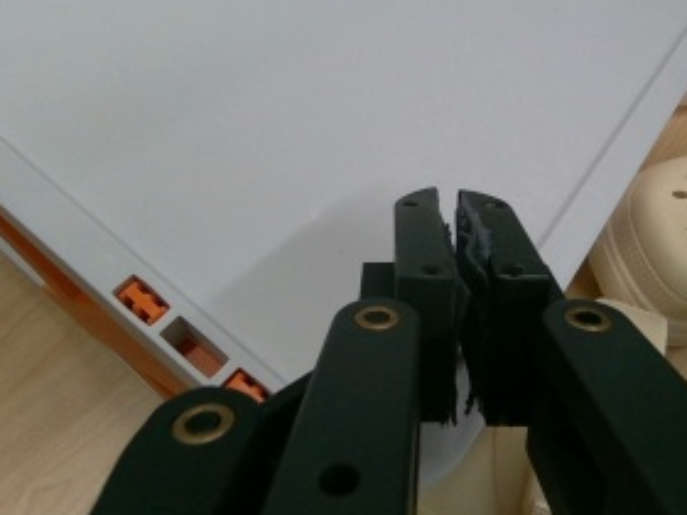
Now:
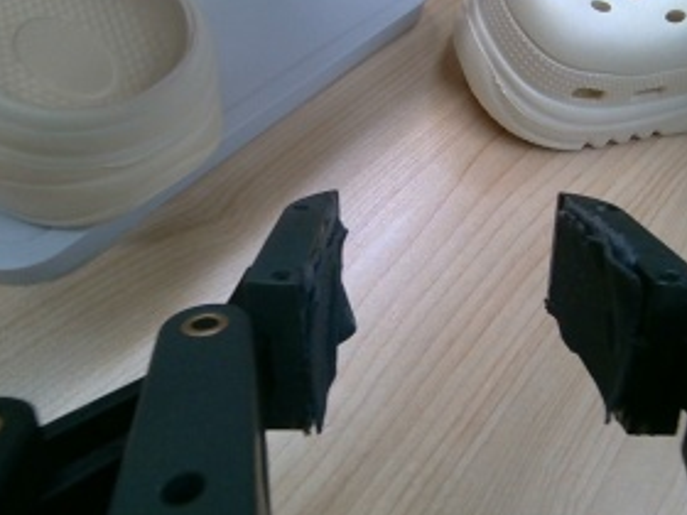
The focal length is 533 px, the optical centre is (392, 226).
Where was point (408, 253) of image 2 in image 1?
hidden
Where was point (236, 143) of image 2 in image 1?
hidden
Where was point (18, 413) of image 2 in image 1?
on the gripper
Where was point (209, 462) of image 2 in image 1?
on the gripper
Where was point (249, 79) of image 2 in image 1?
hidden
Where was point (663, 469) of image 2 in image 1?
out of view
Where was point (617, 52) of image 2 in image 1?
out of view
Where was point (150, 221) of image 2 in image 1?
hidden
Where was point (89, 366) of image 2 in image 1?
out of view
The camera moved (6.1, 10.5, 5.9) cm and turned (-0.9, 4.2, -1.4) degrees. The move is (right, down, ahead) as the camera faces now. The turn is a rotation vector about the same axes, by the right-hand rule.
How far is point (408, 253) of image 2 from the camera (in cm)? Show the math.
In image 1: hidden, so can't triangulate
Depth ≈ 21.2 cm
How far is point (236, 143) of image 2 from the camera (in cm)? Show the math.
In image 1: hidden, so can't triangulate
Depth ≈ 21.2 cm
